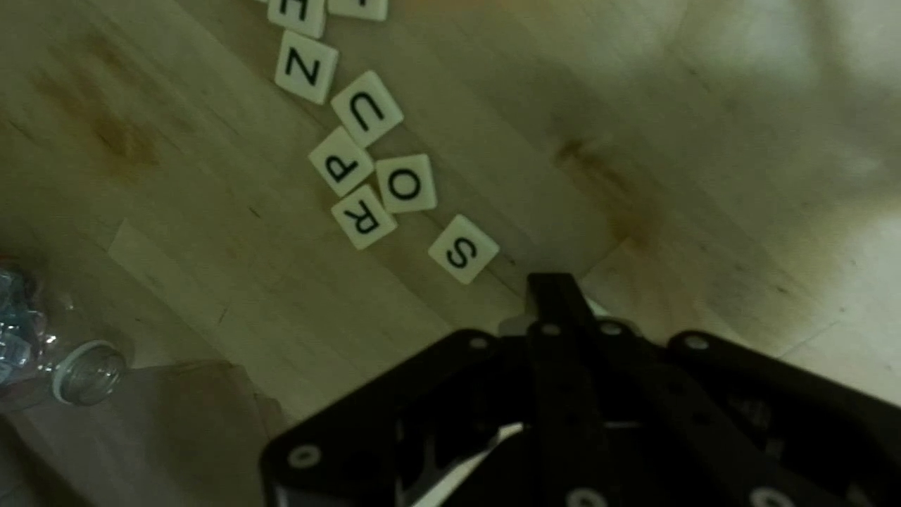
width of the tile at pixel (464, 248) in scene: 0.02 m
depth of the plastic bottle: 0.21 m
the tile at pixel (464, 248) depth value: 0.18 m
